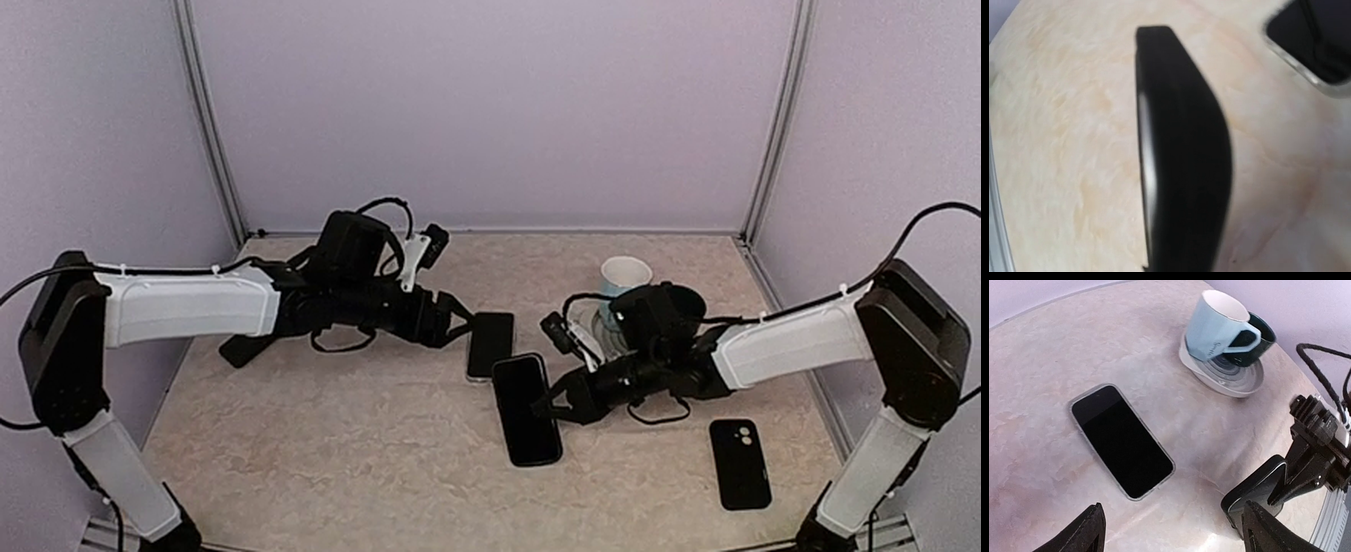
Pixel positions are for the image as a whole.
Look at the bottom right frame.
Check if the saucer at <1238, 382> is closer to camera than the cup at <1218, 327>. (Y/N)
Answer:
N
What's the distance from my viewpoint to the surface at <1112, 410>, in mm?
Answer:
Roughly 256 mm.
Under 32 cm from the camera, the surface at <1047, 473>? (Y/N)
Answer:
Y
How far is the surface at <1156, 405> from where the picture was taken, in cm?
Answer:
That's 29.1 cm.
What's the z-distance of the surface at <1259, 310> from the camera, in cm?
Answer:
Depth: 57.5 cm.
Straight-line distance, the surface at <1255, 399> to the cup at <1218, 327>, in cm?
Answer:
Roughly 17.2 cm.
